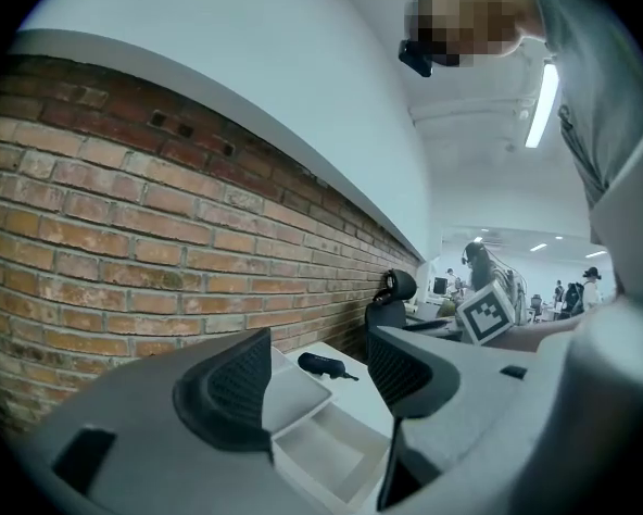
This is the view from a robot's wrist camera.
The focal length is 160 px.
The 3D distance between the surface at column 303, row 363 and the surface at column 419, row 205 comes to 178.9 cm.
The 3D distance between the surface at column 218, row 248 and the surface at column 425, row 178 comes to 238.7 cm.
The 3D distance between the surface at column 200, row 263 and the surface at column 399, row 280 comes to 76.5 cm.
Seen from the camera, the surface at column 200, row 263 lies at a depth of 34.1 cm.
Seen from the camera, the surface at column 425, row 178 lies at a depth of 180.6 cm.
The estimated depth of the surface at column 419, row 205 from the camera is 156.1 cm.
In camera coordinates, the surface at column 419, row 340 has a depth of 6.6 cm.
